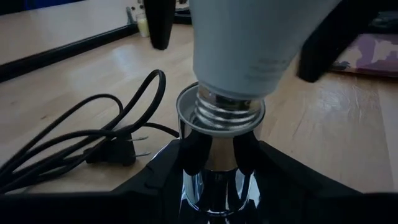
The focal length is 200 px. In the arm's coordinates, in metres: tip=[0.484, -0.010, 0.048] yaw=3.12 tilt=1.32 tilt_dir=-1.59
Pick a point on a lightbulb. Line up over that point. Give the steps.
Lightbulb: at (249, 43)
Spot straight below the gripper: (215, 203)
Error right in the picture: about 0.004 m
Error up in the picture: about -0.019 m, ignoring height (the point only appears above the landing spot because of the viewpoint)
Picture right, in the arm's axes = (cos(yaw), sin(yaw)) = (cos(3.12), sin(3.12)) = (-1.000, 0.022)
Picture up, in the arm's axes = (-sin(yaw), cos(yaw)) = (-0.022, -1.000)
Move = error right * picture right + error up * picture up = 0.004 * (-1.000, 0.022) + (-0.019) * (-0.022, -1.000) = (-0.004, 0.019) m
Target = tip + move = (0.484, -0.010) + (-0.004, 0.019) = (0.480, 0.009) m
Length of the move = sqrt((-0.004)^2 + 0.019^2) = 0.019 m
Lined up before the move (within 0.02 m)? 0.019 < 0.02, so yes
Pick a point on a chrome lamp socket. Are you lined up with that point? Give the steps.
Chrome lamp socket: at (214, 187)
Spot straight below the gripper: (215, 203)
Error right in the picture: about -0.003 m
Error up in the picture: about -0.017 m, ignoring height (the point only appears above the landing spot because of the viewpoint)
Picture right, in the arm's axes = (cos(yaw), sin(yaw)) = (cos(3.12), sin(3.12)) = (-1.000, 0.022)
Picture up, in the arm's axes = (-sin(yaw), cos(yaw)) = (-0.022, -1.000)
Move = error right * picture right + error up * picture up = -0.003 * (-1.000, 0.022) + (-0.017) * (-0.022, -1.000) = (0.003, 0.017) m
Target = tip + move = (0.484, -0.010) + (0.003, 0.017) = (0.487, 0.007) m
Length of the move = sqrt(0.003^2 + 0.017^2) = 0.017 m
Lined up (within 0.02 m)? 0.017 < 0.02, so yes
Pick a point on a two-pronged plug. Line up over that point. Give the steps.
Two-pronged plug: at (119, 151)
Spot straight below the gripper: (215, 203)
Error right in the picture: about -0.077 m
Error up in the picture: about 0.037 m
Picture right, in the arm's axes = (cos(yaw), sin(yaw)) = (cos(3.12), sin(3.12)) = (-1.000, 0.022)
Picture up, in the arm's axes = (-sin(yaw), cos(yaw)) = (-0.022, -1.000)
Move = error right * picture right + error up * picture up = -0.077 * (-1.000, 0.022) + 0.037 * (-0.022, -1.000) = (0.076, -0.039) m
Target = tip + move = (0.484, -0.010) + (0.076, -0.039) = (0.560, -0.049) m
Length of the move = sqrt(0.076^2 + (-0.039)^2) = 0.085 m
Lined up before the move (within 0.02 m)? 0.085 >= 0.02, so no
